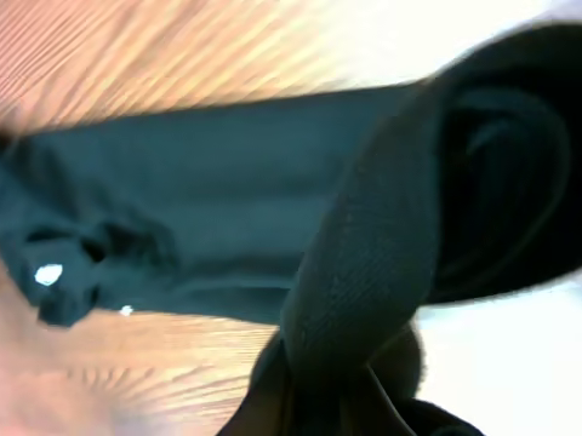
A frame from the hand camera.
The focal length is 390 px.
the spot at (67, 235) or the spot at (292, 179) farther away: The spot at (67, 235)
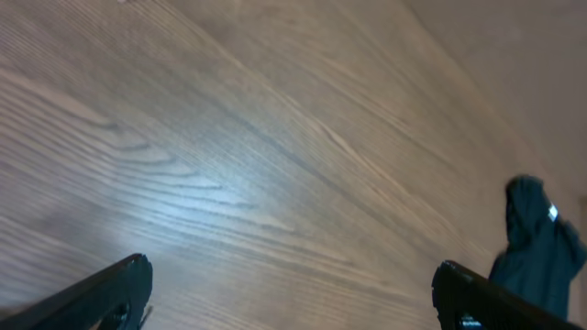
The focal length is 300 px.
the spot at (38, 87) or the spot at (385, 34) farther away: The spot at (385, 34)
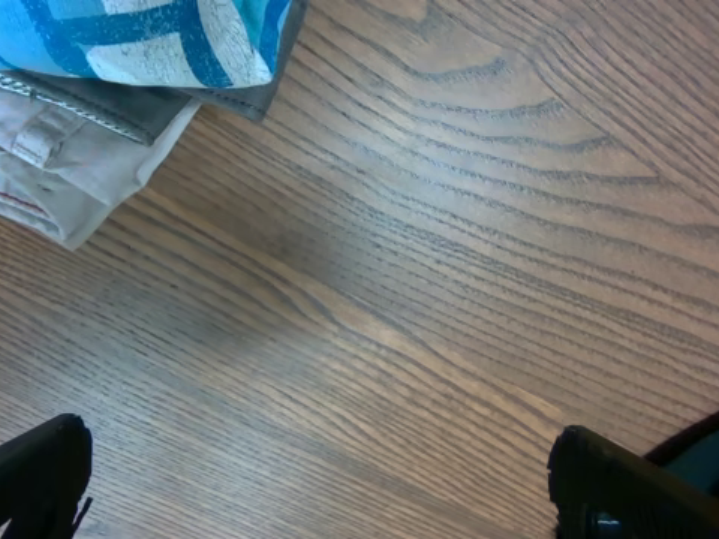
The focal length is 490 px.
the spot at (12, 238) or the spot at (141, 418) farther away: The spot at (141, 418)
